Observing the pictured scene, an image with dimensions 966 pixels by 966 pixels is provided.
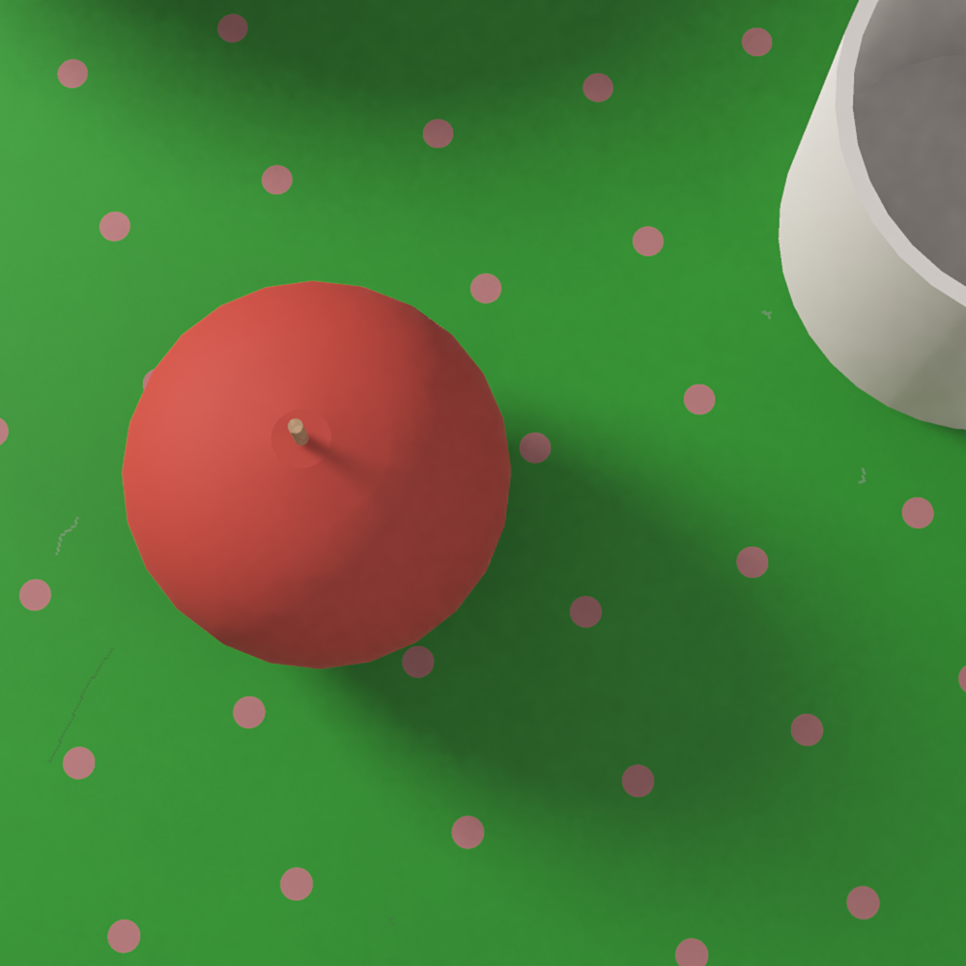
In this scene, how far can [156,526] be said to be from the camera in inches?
14.54

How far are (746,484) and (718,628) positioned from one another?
0.030m

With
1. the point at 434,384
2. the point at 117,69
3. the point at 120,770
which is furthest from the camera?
the point at 117,69

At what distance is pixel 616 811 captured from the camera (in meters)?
0.412

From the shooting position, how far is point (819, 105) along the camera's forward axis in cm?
38.3

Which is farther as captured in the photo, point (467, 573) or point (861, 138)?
point (861, 138)

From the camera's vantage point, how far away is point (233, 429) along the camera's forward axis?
0.360m

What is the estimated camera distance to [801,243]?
1.336 ft

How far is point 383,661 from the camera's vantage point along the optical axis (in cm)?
41.7

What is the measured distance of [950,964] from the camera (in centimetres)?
40.6

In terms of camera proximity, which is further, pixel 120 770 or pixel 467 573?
pixel 120 770

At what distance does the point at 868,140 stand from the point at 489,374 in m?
0.092

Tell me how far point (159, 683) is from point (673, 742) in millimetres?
103

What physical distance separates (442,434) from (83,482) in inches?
3.74

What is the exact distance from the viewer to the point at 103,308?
43.1 centimetres

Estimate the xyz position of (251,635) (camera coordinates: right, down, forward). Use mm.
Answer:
(-41, 27, 372)

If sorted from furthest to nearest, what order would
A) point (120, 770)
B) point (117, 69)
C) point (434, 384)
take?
point (117, 69) > point (120, 770) > point (434, 384)

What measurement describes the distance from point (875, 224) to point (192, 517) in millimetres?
127

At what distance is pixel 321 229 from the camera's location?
434 millimetres

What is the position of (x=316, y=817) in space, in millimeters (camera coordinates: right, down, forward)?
(-33, 66, 412)

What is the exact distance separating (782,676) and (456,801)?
2.72 inches

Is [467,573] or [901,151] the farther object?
[901,151]

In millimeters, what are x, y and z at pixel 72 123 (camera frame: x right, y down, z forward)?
(-86, -75, 439)
